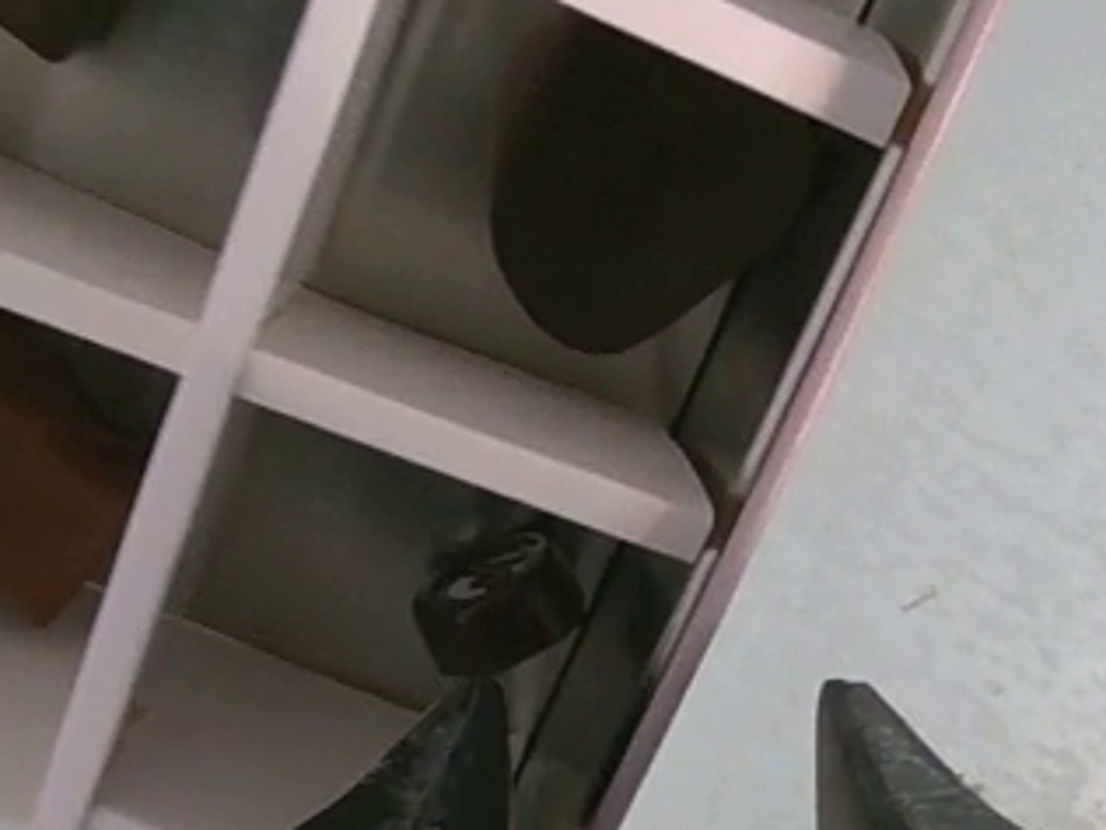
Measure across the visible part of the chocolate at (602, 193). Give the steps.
Actual span ≈ 2.8 cm
Edges: (502, 149), (758, 262)
Span in pixels = √((758 − 502)² + (262 − 149)²) = 280 px
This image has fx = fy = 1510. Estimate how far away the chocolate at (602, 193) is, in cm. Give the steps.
Depth = focal length × actual span ÷ span in pixels = 1510 × 2.8 ÷ 280 = 15.1 cm
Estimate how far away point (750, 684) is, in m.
0.195
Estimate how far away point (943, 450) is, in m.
0.185
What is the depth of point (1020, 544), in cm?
19.1
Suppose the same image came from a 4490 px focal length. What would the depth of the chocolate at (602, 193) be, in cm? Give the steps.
Depth = focal length × actual span ÷ span in pixels = 4490 × 2.8 ÷ 280 = 44.9 cm
